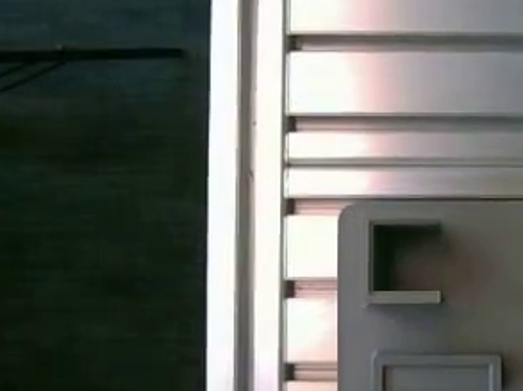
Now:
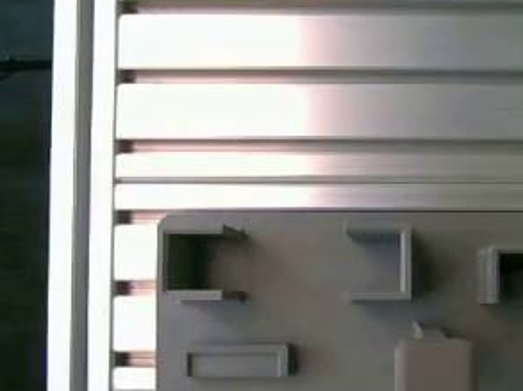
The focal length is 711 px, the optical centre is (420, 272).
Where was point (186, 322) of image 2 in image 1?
[374, 328]
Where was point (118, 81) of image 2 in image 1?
[288, 48]
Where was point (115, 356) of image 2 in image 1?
[284, 367]
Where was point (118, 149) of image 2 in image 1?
[287, 127]
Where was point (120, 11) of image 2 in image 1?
out of view
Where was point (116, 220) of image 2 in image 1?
[286, 210]
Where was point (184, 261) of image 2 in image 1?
[381, 257]
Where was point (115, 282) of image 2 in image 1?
[284, 282]
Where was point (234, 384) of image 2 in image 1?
out of view
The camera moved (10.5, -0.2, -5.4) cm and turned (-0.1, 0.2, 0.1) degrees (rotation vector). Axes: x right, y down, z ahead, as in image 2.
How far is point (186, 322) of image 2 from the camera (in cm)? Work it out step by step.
In image 1: (374, 328)
Lens distortion: small
Without the rotation = (374, 328) rotated by (0.1, -0.2, -0.1) degrees = (372, 327)
Parallax in x = 372 - 186 = 186 px
Pixels from centre = 372 - 420 = -48 px
Depth = (focal length * move right - pixels from centre * move ahead) / parallax = (711 * 10.5 - (-48) * (-5.4)) / 186 = (7465.5 - 259.2) / 186 = 7206.3 / 186 = 38.7 cm
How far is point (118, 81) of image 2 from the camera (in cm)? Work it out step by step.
In image 1: (288, 48)
Lens distortion: small
Without the rotation = (288, 48) rotated by (0.1, -0.2, -0.1) degrees = (285, 47)
Parallax in x = 285 - 118 = 167 px
Pixels from centre = 285 - 420 = -135 px
Depth = (focal length * move right - pixels from centre * move ahead) / parallax = (711 * 10.5 - (-135) * (-5.4)) / 167 = (7465.5 - 729) / 167 = 6736.5 / 167 = 40.3 cm
